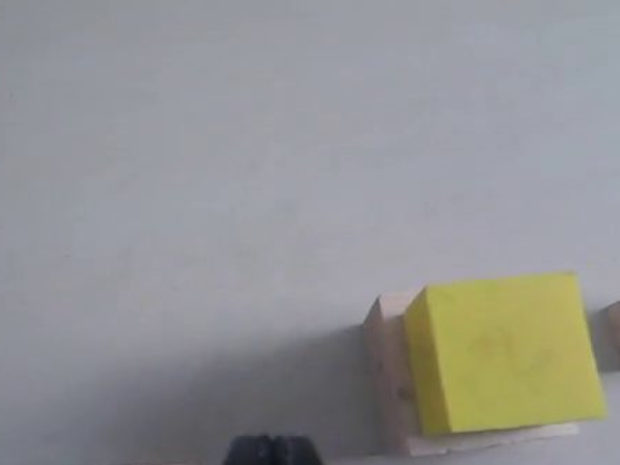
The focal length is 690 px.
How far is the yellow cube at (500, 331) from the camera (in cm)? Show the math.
True size ≈ 5.9 cm
Endpoints: (494, 279), (512, 427)
Apparent size = √((512 − 494)² + (427 − 279)²) = 149 px
Distance from the camera = focal length × true size / apparent size = 690 × 5.9 / 149 = 27.3 cm
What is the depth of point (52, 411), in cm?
41.0
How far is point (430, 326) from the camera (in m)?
0.275
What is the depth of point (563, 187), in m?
0.429
